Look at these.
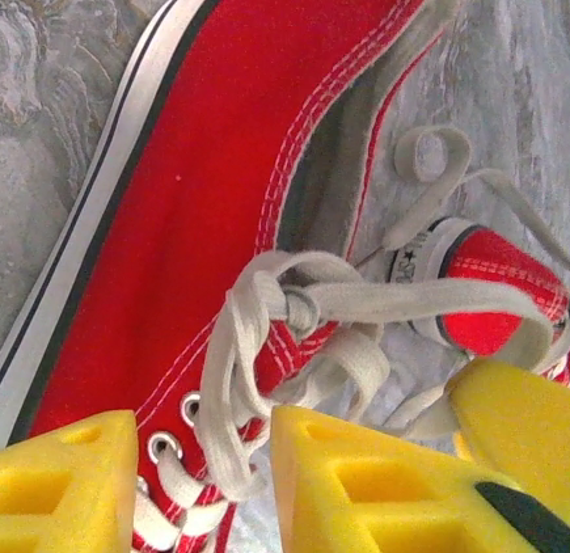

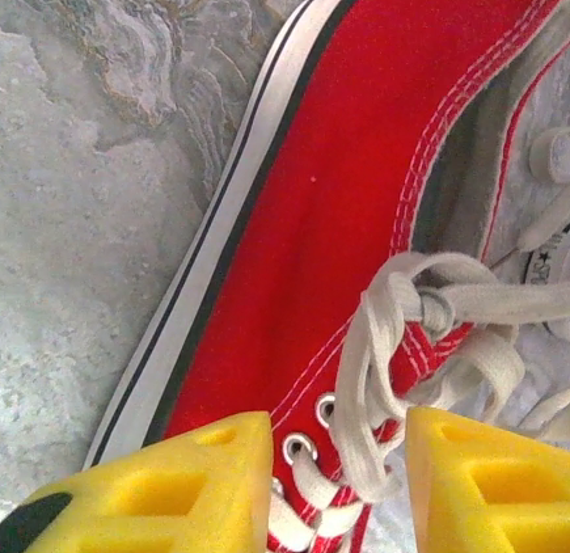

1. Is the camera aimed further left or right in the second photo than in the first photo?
left
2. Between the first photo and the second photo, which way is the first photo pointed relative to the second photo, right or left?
right
